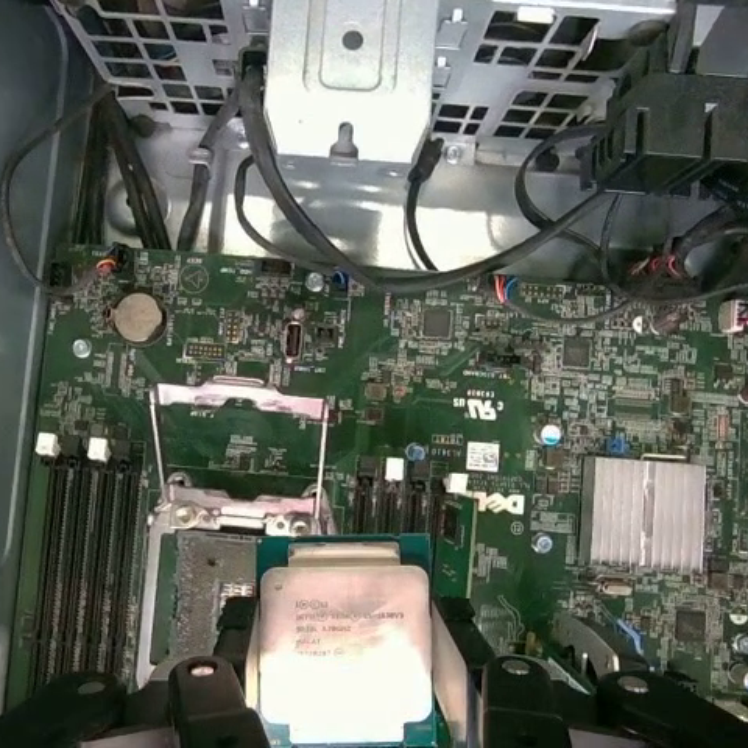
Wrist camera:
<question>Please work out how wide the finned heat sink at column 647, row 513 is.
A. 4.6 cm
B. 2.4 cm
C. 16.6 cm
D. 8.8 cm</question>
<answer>A</answer>
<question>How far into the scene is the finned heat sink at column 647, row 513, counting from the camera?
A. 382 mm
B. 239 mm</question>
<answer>B</answer>
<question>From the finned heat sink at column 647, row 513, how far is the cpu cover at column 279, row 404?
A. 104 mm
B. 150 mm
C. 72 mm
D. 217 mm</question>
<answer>B</answer>
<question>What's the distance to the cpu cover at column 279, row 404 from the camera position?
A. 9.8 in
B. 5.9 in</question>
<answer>A</answer>
